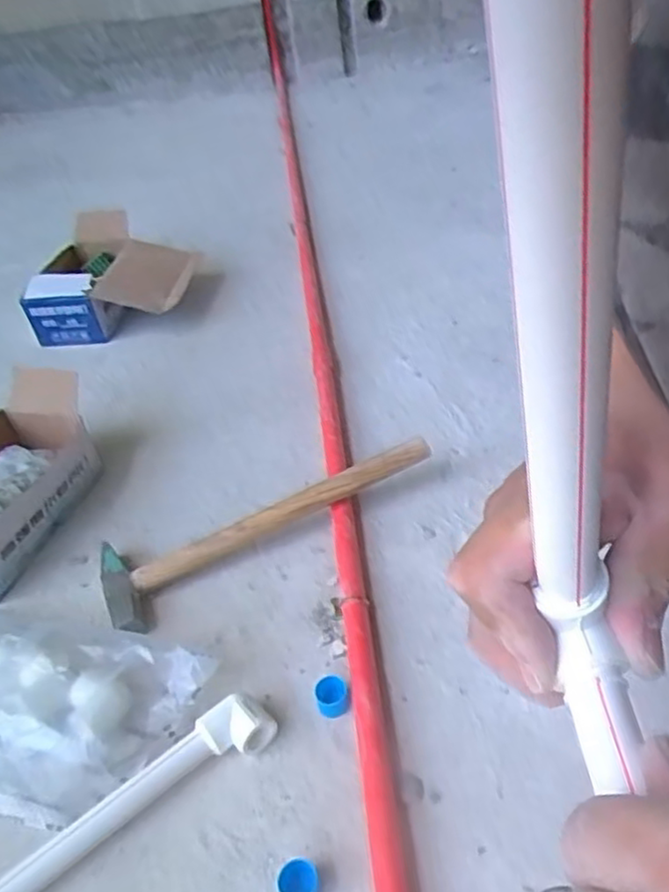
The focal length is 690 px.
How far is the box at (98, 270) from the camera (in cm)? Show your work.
Edges: (126, 215), (36, 338)
Real span ≈ 22.1 cm
Span in pixels = √((126 − 36)² + (338 − 215)²) = 152 px
Distance = focal length × real span ÷ span in pixels = 690 × 22.1 ÷ 152 = 100.3 cm
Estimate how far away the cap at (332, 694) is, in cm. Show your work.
Edges: (332, 674), (332, 719)
Real span ≈ 3.2 cm
Span in pixels = 719 − 674 = 45 px
Distance = focal length × real span ÷ span in pixels = 690 × 3.2 ÷ 45 = 49.1 cm
